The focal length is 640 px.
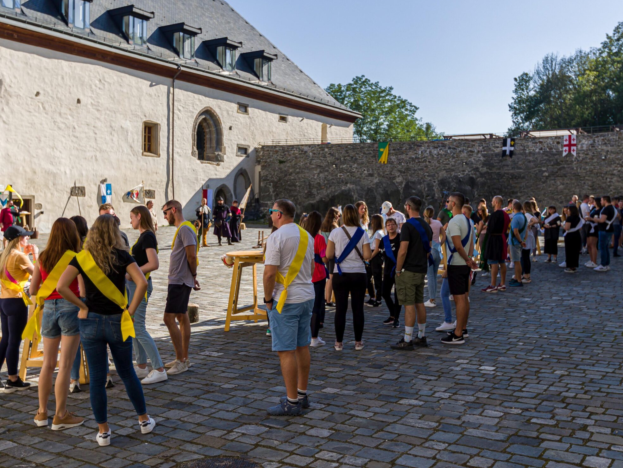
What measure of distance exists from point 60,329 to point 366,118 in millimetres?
53177

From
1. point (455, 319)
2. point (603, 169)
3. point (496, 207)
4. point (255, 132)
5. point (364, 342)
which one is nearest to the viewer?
point (364, 342)

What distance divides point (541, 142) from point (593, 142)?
91.0 inches

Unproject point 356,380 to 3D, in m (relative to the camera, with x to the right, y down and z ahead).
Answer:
(0.43, 1.38, 6.09)

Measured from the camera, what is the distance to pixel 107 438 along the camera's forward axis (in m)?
4.53

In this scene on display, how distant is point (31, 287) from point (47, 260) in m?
0.49

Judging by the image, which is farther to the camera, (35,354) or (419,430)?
(35,354)

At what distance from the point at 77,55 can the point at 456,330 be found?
23.8 m

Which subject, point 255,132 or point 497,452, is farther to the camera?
point 255,132

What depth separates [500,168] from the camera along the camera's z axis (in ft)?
103

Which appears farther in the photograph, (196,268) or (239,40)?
(239,40)

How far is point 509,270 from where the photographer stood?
14765 millimetres

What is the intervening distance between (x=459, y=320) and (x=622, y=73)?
4463cm

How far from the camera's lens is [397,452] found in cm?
433

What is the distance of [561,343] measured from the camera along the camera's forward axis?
760 centimetres

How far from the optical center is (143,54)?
94.9 ft

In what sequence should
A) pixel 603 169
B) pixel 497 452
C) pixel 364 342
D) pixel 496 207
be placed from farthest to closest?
pixel 603 169
pixel 496 207
pixel 364 342
pixel 497 452

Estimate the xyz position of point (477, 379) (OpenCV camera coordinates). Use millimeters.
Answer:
(1571, 1375, 6091)

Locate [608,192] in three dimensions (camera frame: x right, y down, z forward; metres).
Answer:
(13.90, -1.93, 29.85)

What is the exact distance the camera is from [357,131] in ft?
191

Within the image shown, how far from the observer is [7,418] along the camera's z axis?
16.7 feet

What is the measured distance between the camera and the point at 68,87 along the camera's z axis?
26466 millimetres

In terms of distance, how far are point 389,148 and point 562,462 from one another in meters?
30.2
